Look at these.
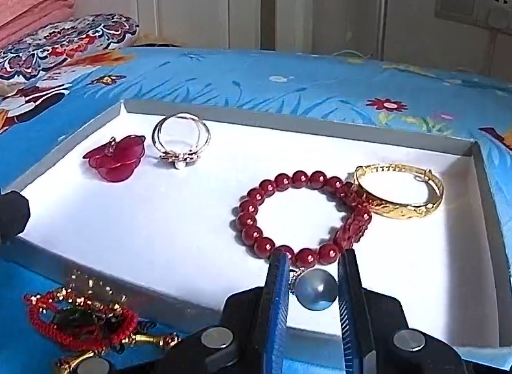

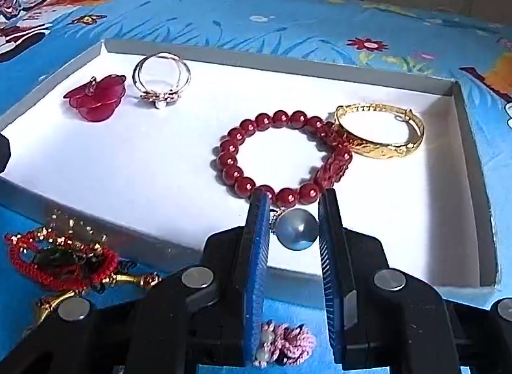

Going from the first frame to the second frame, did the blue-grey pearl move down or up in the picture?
up
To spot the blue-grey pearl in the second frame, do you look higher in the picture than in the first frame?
yes
